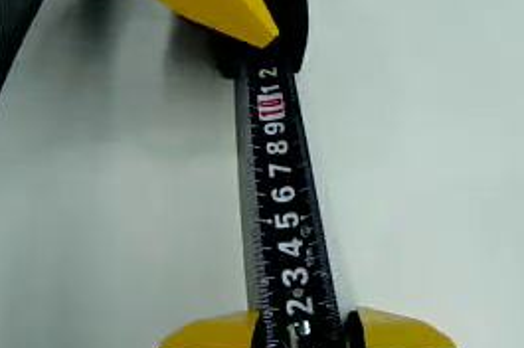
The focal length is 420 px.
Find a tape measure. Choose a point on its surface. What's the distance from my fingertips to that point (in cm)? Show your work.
Where the fingertips would meet: pixel (306, 308), depth ~ 12.5 cm
Tape measure: pixel (289, 271), depth ~ 12.4 cm
Ahead = object depth - fingertip depth = 12.4 - 12.5 = -0.1 cm
Right of the fingertips ~ -0.5 cm
Down from the fingertips ~ -1.4 cm
Total distance = sqrt(ahead**2 + right**2 + down**2) = sqrt((-0.1)**2 + (-0.5)**2 + (-1.4)**2) = 1.5 cm
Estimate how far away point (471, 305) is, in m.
0.125
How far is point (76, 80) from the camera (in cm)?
19.6
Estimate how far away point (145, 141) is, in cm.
17.1
